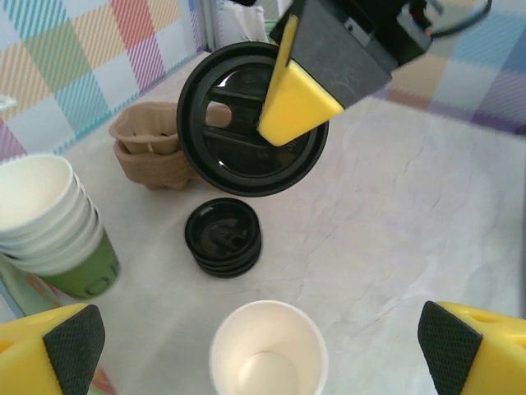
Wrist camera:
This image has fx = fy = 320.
> Distance from the jaw tips to the cup at [268, 354] along the approach axis?
17.0 cm
> Estimate how far the cup at [268, 354] sits to the left or right of the gripper tips.
right 1.0 cm
